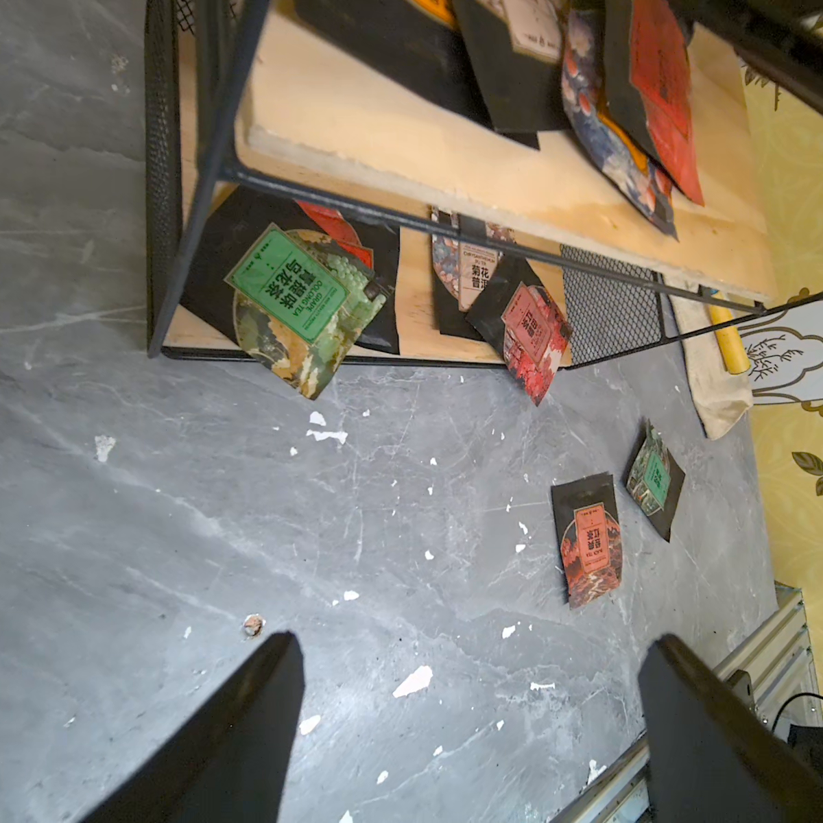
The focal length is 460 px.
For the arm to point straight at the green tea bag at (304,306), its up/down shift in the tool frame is 2.1 centimeters up.
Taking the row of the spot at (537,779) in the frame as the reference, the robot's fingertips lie above it.
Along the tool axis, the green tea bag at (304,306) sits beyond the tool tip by 16.9 centimeters.
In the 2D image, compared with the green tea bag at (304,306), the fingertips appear lower.
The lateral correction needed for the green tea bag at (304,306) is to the left.
